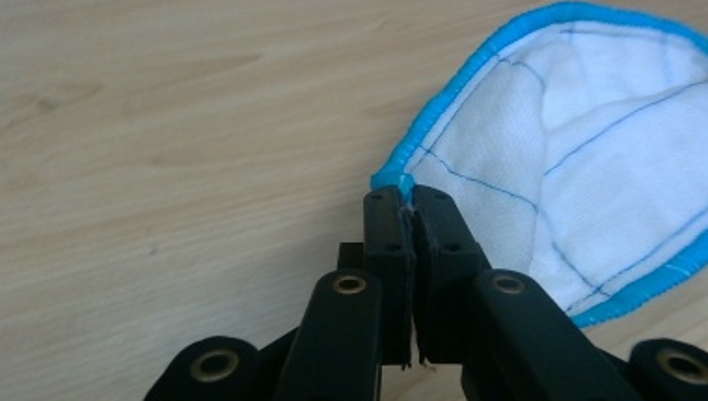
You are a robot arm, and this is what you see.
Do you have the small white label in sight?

no

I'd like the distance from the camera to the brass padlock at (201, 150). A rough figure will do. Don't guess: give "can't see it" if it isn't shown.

can't see it

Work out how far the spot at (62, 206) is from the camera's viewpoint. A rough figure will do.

The spot at (62, 206) sits 15 cm from the camera.

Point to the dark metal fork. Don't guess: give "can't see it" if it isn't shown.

can't see it

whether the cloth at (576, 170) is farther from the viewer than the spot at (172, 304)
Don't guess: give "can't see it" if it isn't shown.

yes

